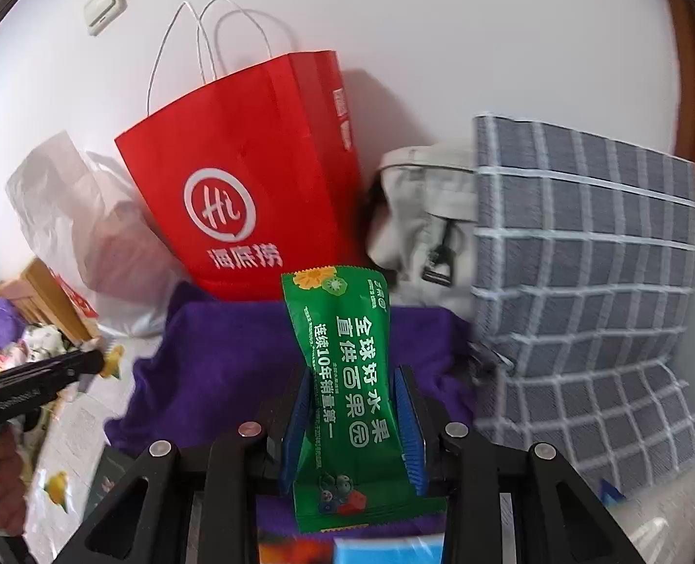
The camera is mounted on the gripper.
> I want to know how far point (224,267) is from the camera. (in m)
Around 0.332 m.
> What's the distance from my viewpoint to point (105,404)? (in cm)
Around 29.8 cm.
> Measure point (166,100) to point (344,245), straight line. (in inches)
Around 12.9 in.
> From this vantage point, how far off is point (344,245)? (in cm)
Around 29.3 cm.
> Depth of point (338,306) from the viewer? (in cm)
Around 13.2 cm.
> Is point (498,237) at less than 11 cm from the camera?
No.
